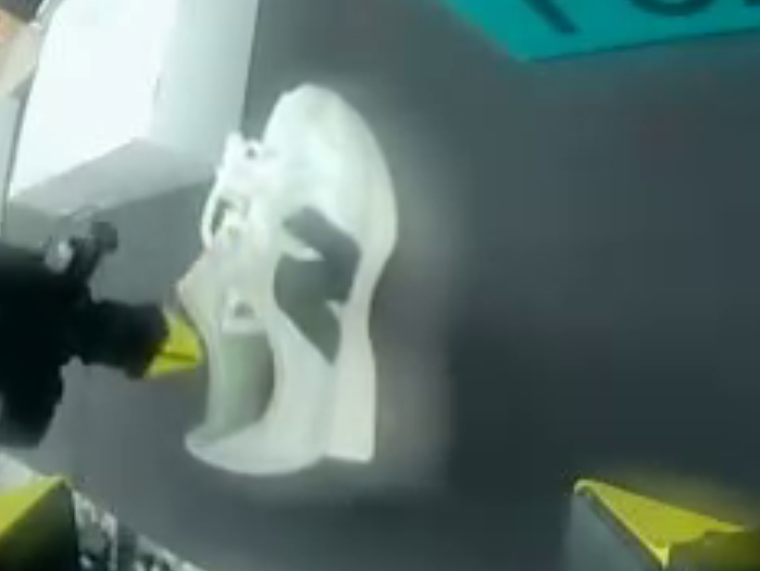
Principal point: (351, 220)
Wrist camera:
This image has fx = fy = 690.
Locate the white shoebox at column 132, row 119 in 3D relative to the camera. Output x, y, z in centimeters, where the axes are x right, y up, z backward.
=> [-18.3, 11.0, -60.9]
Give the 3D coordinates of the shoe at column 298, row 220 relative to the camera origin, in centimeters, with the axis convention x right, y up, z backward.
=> [-2.3, 1.3, -46.7]
